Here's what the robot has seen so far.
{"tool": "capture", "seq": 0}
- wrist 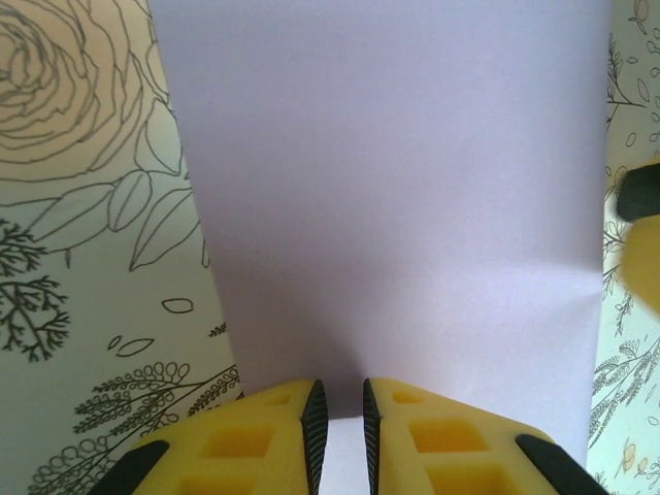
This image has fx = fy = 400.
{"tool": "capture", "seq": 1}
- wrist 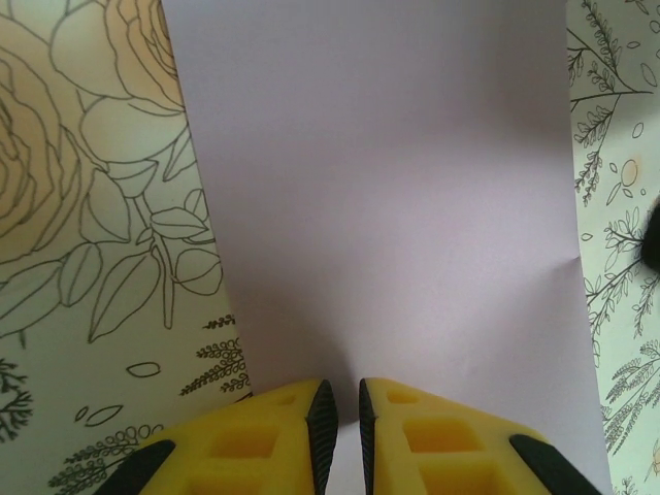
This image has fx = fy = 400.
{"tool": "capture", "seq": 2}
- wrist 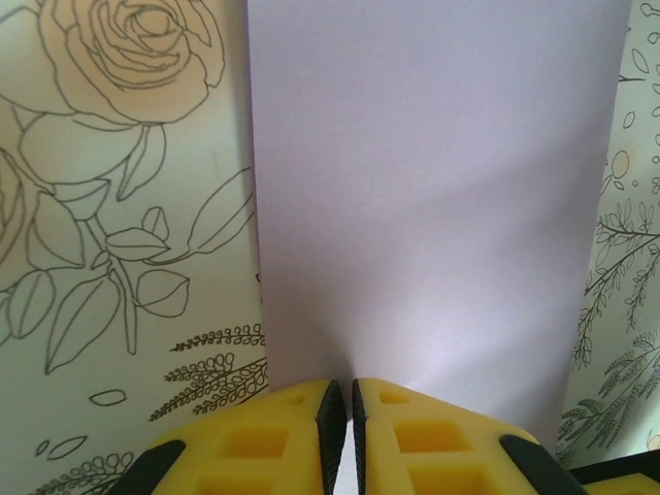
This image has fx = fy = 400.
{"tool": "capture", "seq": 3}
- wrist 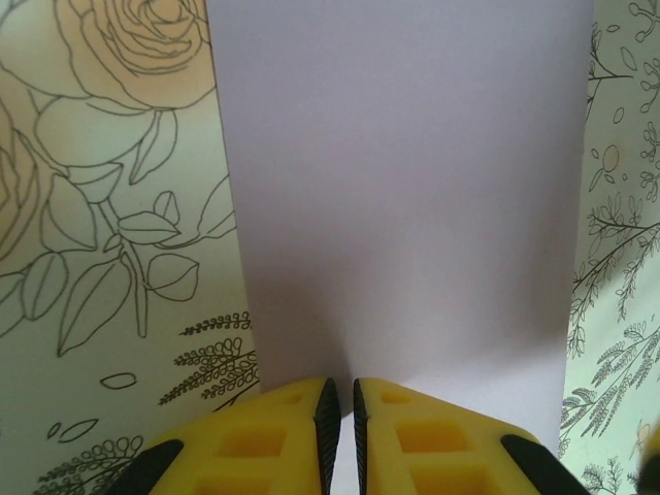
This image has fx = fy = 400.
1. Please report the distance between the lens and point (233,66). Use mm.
71 mm
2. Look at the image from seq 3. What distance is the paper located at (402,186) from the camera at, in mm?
93 mm
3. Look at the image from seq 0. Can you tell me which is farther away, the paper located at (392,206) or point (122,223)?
The paper located at (392,206)
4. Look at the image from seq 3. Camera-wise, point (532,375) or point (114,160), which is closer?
Point (114,160)
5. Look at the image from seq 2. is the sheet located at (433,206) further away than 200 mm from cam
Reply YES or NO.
NO
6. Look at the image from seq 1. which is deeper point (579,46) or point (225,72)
Point (579,46)
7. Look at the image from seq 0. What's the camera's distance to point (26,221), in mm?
61 mm
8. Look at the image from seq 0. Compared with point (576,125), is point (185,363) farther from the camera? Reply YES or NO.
NO
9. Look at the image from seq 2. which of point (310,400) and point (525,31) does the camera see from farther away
Point (525,31)
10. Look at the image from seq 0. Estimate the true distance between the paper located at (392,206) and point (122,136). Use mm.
56 mm
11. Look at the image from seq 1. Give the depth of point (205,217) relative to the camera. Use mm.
75 mm
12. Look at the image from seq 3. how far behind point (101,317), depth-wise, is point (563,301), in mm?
63 mm
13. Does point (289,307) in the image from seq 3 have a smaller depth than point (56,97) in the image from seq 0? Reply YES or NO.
NO
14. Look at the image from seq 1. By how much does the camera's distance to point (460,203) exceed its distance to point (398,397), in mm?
22 mm
